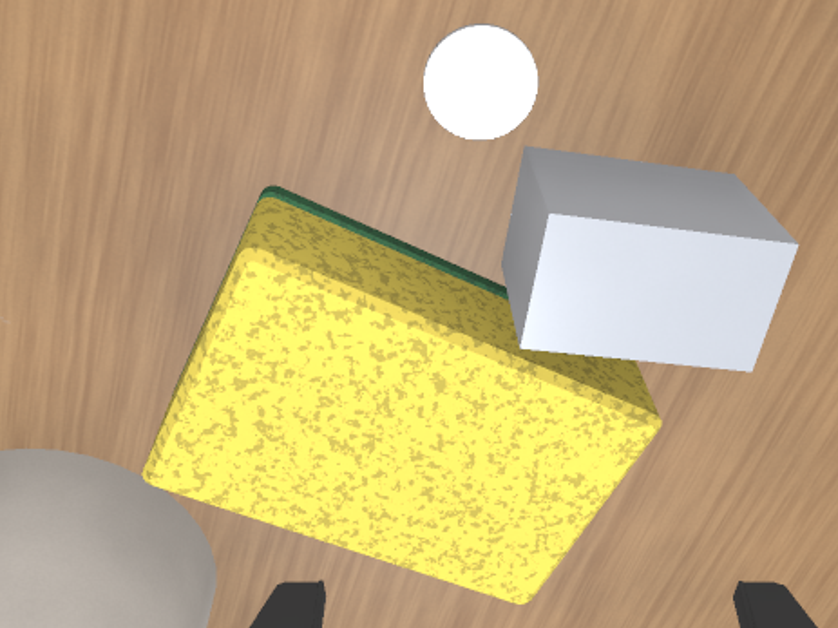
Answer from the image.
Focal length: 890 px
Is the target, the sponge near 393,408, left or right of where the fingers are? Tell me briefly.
The sponge near 393,408? left.
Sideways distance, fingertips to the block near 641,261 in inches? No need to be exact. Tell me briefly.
1 in right to line up with the block near 641,261.
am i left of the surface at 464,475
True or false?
False.
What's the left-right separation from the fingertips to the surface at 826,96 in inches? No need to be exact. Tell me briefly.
3 in right, more or less.
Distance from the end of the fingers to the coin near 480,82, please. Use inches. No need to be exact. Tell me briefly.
About 4 in straight-line.
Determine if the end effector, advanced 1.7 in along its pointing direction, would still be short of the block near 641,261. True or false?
True.
